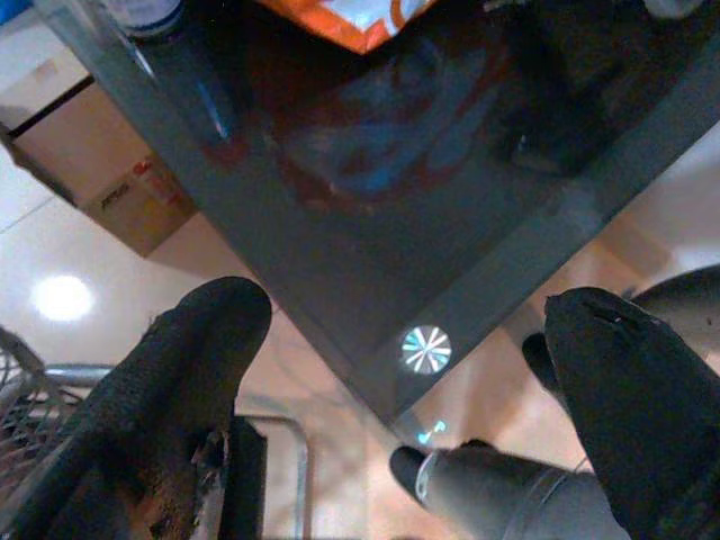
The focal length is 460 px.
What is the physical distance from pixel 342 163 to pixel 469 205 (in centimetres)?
9.3

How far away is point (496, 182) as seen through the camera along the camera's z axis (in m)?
0.305

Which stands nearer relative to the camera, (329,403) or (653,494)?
(653,494)

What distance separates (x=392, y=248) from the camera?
29.3 centimetres

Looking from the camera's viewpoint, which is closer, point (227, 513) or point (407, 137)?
point (407, 137)

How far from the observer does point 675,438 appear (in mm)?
62

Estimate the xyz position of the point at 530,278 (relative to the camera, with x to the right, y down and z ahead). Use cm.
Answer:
(10.2, 0.4, 28.0)

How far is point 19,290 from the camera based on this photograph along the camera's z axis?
0.916 meters

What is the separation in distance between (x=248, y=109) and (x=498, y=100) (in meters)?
0.187

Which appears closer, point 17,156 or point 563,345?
point 563,345

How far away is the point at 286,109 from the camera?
0.341 m

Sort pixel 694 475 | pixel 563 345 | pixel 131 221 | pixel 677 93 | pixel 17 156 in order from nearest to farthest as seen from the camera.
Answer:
pixel 694 475
pixel 563 345
pixel 677 93
pixel 17 156
pixel 131 221

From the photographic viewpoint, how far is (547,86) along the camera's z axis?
33.1cm

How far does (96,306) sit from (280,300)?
775mm

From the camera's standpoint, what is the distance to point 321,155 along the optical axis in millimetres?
324

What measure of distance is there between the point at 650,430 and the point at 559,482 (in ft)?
0.821

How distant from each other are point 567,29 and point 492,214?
17.4 cm

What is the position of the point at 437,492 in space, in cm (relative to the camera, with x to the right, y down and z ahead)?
(6.5, 19.8, 40.9)

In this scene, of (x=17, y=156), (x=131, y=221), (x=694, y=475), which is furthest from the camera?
(x=131, y=221)

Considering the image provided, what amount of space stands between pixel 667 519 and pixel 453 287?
8.72 inches

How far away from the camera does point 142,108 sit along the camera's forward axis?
35.4 centimetres

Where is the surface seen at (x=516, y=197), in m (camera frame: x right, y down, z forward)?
(0.101, -0.050, 0.300)

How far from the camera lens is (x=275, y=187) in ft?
1.040
